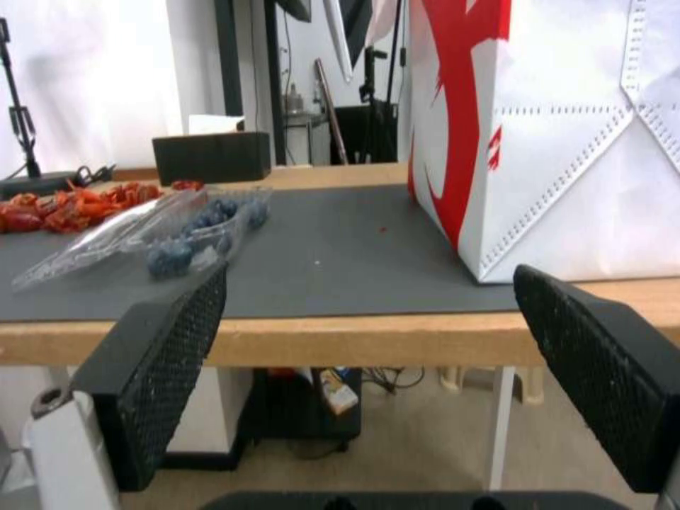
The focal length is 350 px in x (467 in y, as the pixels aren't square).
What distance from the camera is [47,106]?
866 mm

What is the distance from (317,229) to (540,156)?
0.245 metres

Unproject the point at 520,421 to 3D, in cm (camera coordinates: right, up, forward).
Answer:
(65.7, -44.5, 124.9)

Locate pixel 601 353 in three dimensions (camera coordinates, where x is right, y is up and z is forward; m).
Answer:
(0.062, -0.017, 0.081)

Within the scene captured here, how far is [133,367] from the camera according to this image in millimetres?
71

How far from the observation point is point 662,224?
0.814 feet

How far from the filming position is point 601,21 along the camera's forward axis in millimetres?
216

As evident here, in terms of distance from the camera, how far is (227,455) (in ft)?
3.663

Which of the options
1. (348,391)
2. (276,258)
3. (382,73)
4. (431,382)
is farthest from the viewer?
(382,73)

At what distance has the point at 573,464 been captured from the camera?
43.25 inches

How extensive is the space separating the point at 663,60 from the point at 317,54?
2.700 meters

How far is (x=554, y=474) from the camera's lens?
106.7 cm

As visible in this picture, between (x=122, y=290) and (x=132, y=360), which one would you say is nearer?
(x=132, y=360)

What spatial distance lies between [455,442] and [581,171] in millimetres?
1102

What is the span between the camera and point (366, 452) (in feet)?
3.806

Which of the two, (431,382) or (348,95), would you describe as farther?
(348,95)

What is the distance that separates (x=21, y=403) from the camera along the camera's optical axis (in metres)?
1.117

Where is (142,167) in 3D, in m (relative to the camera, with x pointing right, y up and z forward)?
(-0.499, 0.172, 0.855)

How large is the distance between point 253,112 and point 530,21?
1.180m

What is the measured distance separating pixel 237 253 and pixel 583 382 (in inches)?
12.48

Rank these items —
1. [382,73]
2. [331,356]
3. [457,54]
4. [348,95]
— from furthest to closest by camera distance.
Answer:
[348,95] > [382,73] > [457,54] > [331,356]

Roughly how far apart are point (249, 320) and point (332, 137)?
2641 millimetres

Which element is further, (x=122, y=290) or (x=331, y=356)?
(x=122, y=290)
